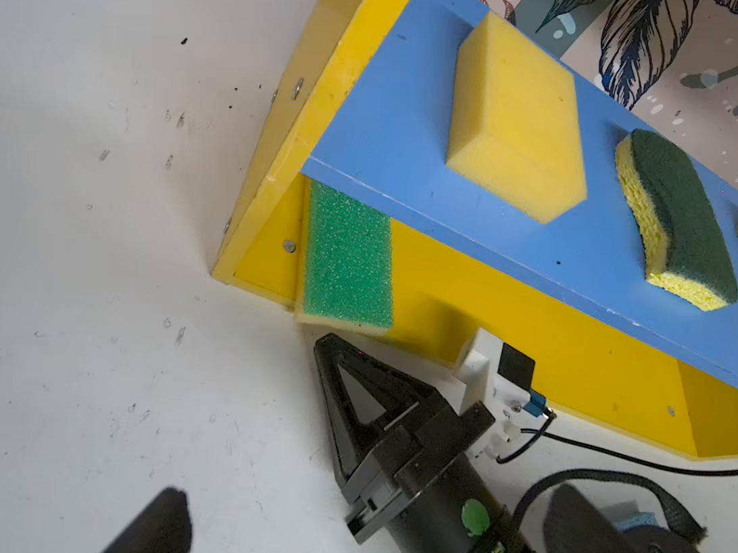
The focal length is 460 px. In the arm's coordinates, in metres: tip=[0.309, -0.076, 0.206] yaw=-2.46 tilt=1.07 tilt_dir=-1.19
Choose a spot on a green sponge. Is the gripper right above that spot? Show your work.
Green sponge: pixel (342, 281)
Going straight down, the gripper lands at: (181, 523)
Error right in the picture ~ 0.076 m
Error up in the picture ~ 0.134 m
Picture right, in the arm's axes = (cos(yaw), sin(yaw)) = (cos(-2.46), sin(-2.46)) = (-0.777, -0.630)
Picture up, in the arm's axes = (-sin(yaw), cos(yaw)) = (0.630, -0.777)
Move = error right * picture right + error up * picture up = 0.076 * (-0.777, -0.630) + 0.134 * (0.630, -0.777) = (0.025, -0.152) m
New position = tip + move = (0.309, -0.076) + (0.025, -0.152) = (0.334, -0.228) m
Length of the move = sqrt(0.025**2 + (-0.152)**2) = 0.154 m
Lined up (within 0.02 m)? 0.154 >= 0.02, so no
